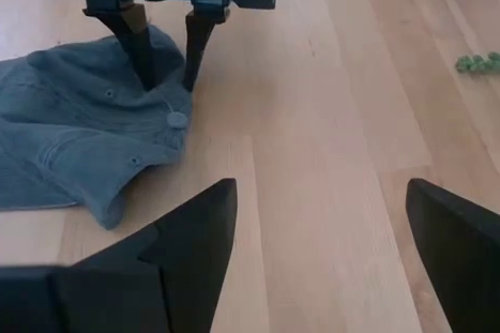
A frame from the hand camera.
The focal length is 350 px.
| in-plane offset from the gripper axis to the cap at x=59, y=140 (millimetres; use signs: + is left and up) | (169, -25) |
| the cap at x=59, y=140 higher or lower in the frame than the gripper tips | higher |
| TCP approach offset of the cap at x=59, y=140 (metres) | 0.119 |
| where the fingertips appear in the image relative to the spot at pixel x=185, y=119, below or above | below |
